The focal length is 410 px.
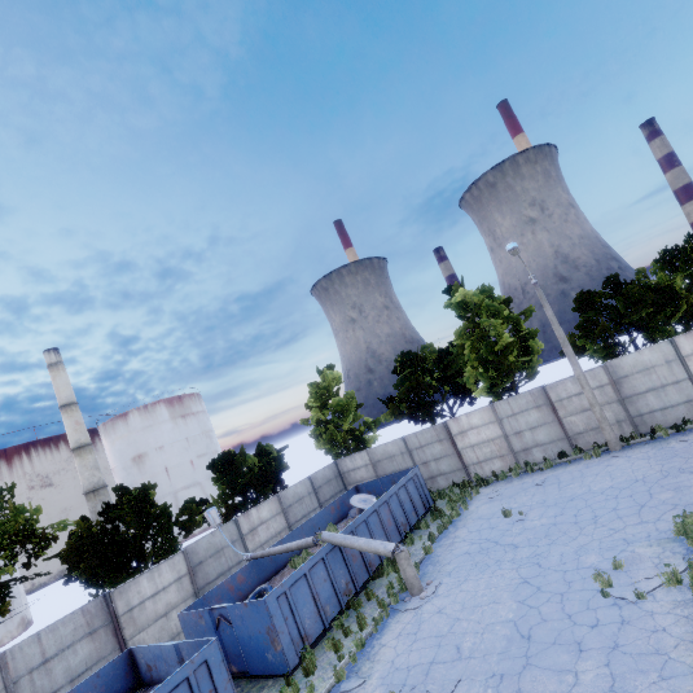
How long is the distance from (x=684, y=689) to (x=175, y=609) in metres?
16.8

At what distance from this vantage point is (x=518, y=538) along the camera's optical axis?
1407 cm

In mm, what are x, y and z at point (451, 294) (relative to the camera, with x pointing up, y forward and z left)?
(3046, 24426, -6315)

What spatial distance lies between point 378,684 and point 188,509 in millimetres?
14354

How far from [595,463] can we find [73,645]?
2100cm

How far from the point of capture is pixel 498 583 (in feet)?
39.0

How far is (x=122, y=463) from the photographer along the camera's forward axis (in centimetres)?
5211

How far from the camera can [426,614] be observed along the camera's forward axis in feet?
39.1

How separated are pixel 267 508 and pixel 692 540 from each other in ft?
59.9

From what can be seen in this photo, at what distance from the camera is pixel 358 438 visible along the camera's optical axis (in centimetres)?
2978

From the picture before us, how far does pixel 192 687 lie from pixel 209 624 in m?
3.74

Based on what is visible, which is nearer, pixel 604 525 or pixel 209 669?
pixel 209 669

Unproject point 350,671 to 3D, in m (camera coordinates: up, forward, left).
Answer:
(-8.57, 10.83, -0.13)

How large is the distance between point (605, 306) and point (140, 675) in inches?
1020

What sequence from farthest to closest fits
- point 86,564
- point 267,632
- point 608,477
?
point 86,564
point 608,477
point 267,632

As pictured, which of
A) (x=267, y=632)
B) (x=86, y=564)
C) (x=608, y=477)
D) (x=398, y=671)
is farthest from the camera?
(x=86, y=564)

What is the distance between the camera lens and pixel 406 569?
13.4 m

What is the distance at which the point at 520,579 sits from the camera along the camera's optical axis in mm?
11565

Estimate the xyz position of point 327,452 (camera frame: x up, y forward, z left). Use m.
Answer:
(-7.59, 29.45, 1.29)

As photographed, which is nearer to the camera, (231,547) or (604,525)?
(604,525)

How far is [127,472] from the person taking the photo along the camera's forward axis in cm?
5181

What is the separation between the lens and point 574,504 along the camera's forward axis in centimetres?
1474

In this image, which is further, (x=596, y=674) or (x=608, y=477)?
(x=608, y=477)
